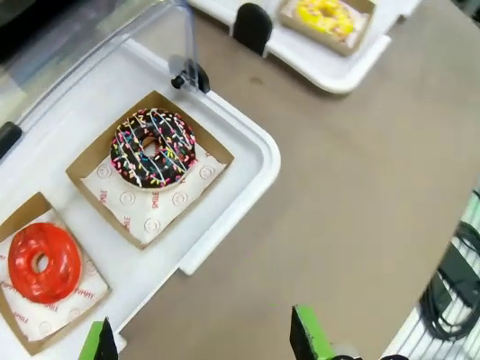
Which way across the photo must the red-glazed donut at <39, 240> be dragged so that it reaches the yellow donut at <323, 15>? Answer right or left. right
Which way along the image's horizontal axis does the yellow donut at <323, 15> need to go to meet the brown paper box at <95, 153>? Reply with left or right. left
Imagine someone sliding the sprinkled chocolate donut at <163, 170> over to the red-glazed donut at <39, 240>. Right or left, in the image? left
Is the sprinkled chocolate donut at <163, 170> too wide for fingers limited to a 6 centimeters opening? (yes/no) yes
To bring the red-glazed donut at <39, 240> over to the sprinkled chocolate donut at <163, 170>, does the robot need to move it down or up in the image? up
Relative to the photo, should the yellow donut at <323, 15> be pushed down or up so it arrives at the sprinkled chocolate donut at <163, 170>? down
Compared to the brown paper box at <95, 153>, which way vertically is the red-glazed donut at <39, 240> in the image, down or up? down
